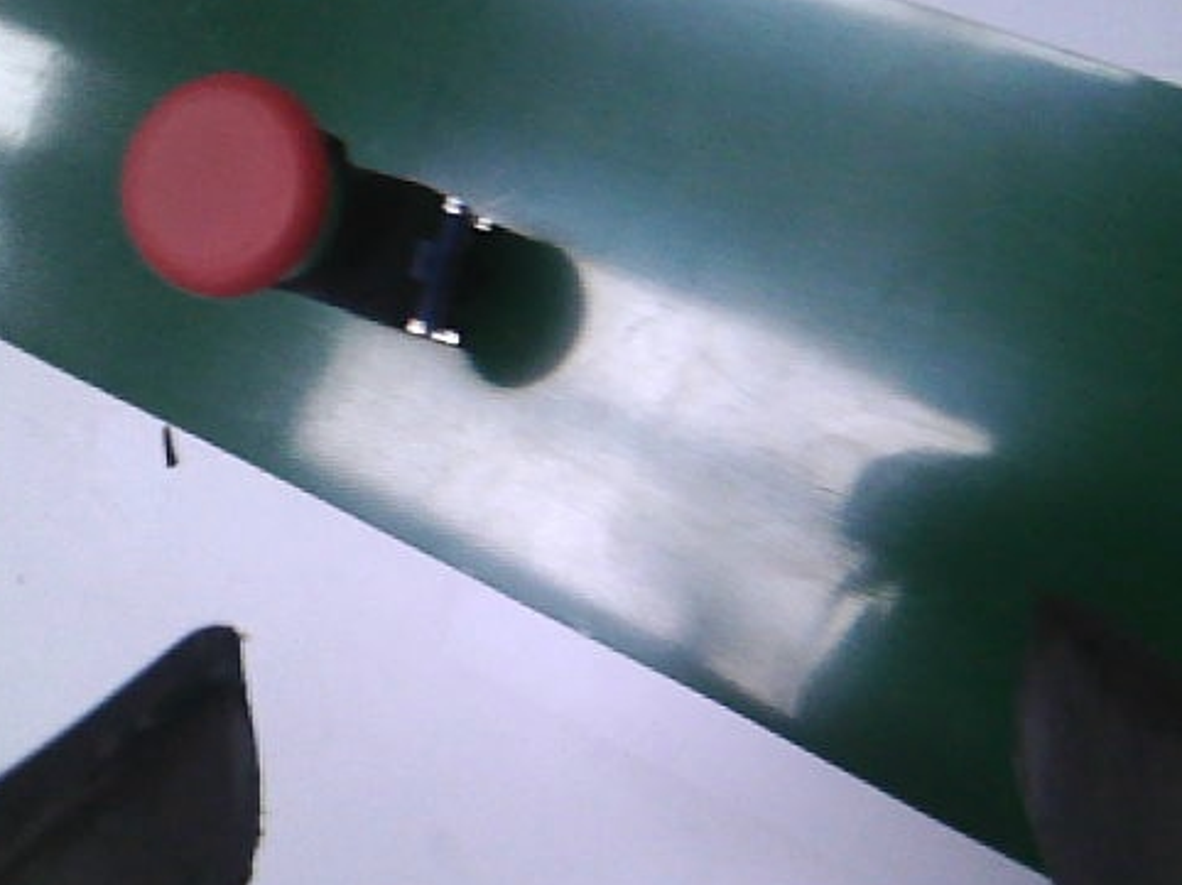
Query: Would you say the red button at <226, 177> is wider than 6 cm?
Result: no
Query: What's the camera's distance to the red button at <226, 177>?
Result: 18.0 cm
